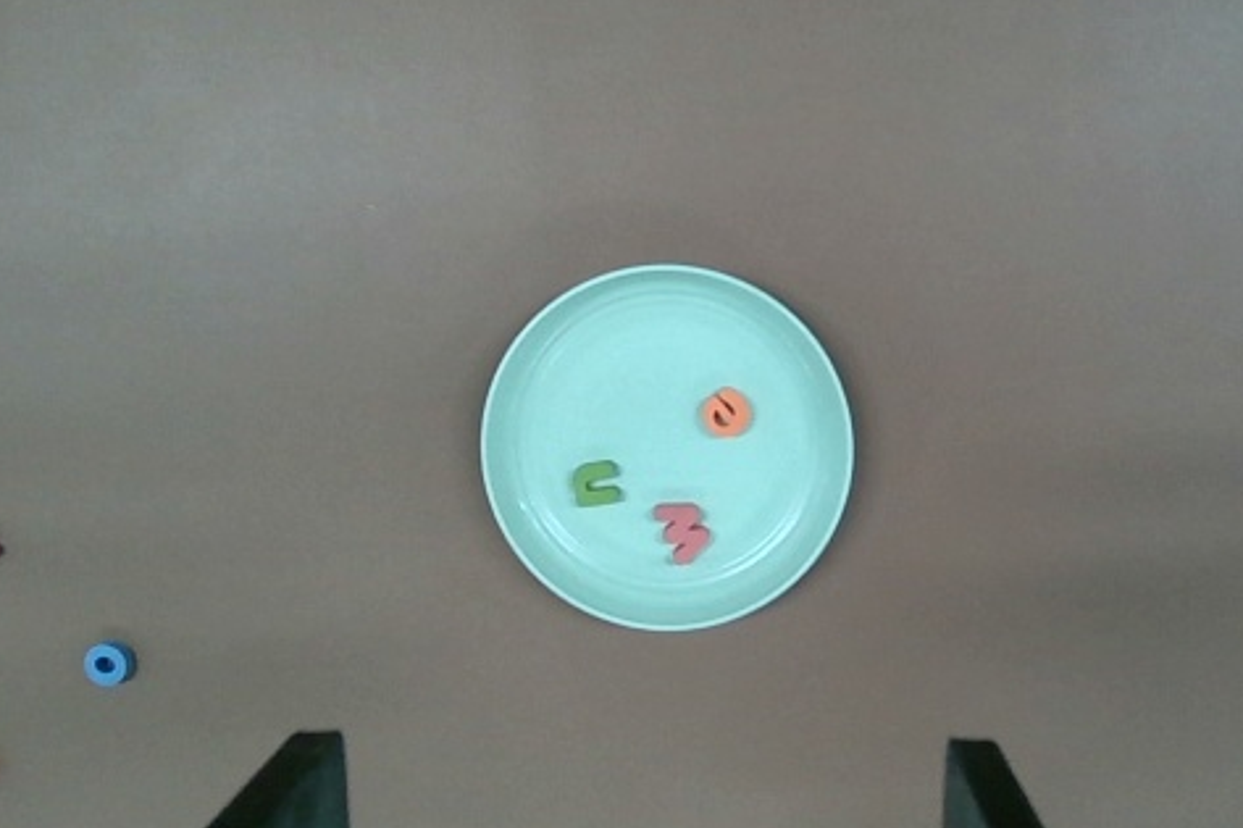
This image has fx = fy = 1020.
Grasp planning: width of the mint-green plate at (605, 379)?
0.199 metres
